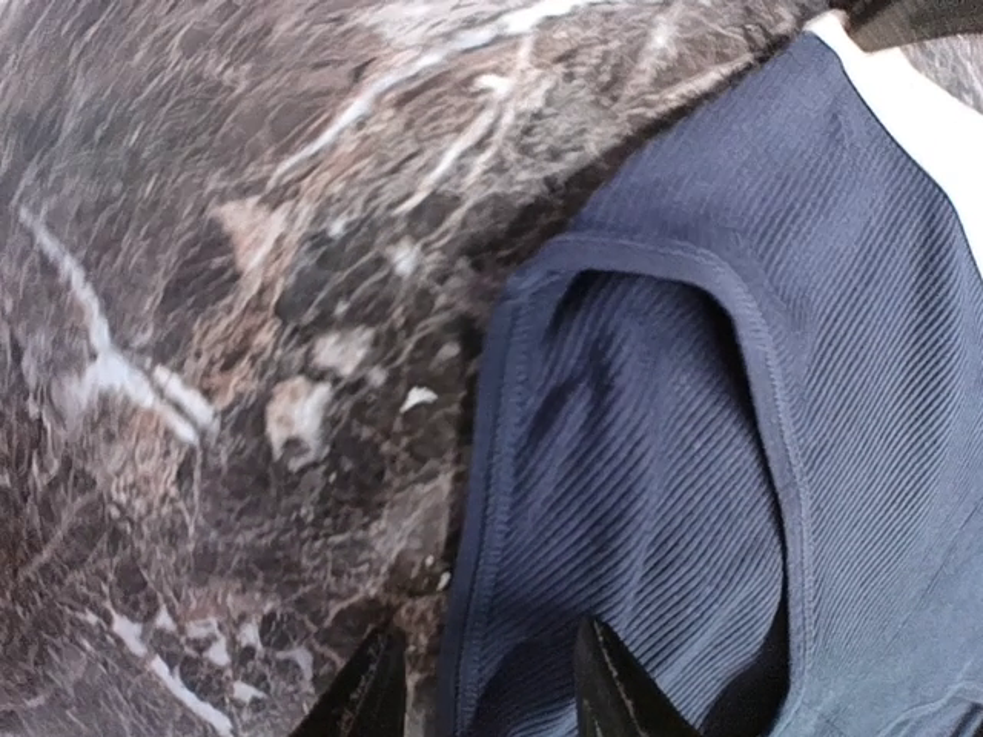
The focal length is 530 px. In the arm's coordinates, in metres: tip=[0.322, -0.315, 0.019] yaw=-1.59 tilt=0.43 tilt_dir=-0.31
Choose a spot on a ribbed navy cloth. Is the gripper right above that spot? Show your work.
Ribbed navy cloth: at (728, 433)
Spot straight below the gripper: (490, 647)
Error right in the picture ~ 0.047 m
Error up in the picture ~ 0.041 m
Picture right, in the arm's axes = (cos(yaw), sin(yaw)) = (cos(-1.59), sin(-1.59)) = (-0.019, -1.000)
Picture up, in the arm's axes = (-sin(yaw), cos(yaw)) = (1.000, -0.019)
Move = error right * picture right + error up * picture up = 0.047 * (-0.019, -1.000) + 0.041 * (1.000, -0.019) = (0.040, -0.048) m
Target = tip + move = (0.322, -0.315) + (0.040, -0.048) = (0.362, -0.363) m
Distance to move = sqrt(0.040**2 + (-0.048)**2) = 0.062 m
Lined up (within 0.02 m)? 0.062 >= 0.02, so no
